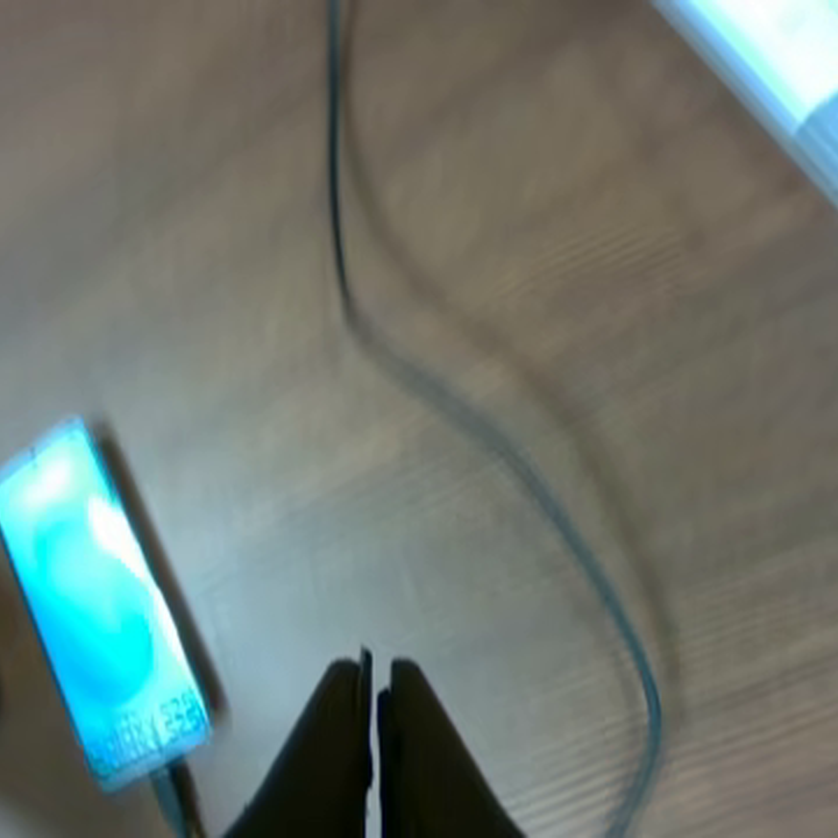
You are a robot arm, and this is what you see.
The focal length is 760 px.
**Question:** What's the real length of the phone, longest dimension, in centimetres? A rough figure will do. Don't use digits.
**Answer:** sixteen centimetres

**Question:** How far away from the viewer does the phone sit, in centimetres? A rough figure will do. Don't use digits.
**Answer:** thirty-four centimetres

